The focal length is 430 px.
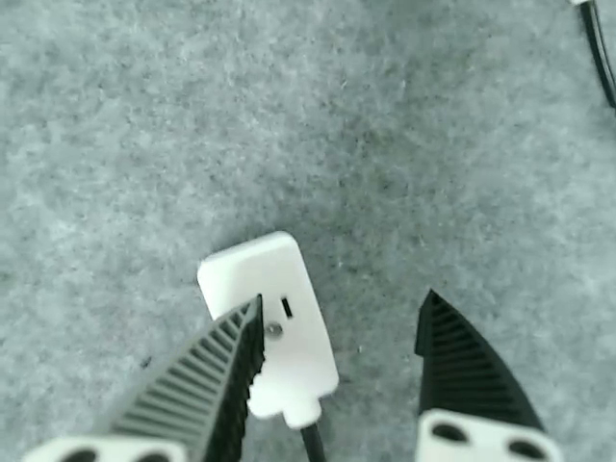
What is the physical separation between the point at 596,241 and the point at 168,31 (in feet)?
0.537

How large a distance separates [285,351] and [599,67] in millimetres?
145

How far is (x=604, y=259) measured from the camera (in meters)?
0.162

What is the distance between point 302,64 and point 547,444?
117mm

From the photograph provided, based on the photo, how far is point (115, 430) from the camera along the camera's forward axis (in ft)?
0.246

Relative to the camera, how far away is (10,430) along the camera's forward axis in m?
0.133

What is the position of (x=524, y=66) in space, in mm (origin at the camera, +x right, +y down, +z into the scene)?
(75, -56, 150)

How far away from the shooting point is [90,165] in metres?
0.129

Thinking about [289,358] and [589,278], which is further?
[589,278]

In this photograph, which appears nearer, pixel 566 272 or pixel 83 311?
pixel 83 311

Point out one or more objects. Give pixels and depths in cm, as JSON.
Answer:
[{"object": "white outlet socket", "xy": [280, 322], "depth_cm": 12.5}]

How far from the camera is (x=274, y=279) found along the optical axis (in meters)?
0.124

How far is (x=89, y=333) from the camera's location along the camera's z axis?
13.4cm

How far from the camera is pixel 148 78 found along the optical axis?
13.0 centimetres

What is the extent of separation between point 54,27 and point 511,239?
0.526 feet

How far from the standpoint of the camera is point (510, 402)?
3.10 inches

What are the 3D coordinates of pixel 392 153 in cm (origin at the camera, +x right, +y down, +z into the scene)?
(2.9, -2.6, 14.5)
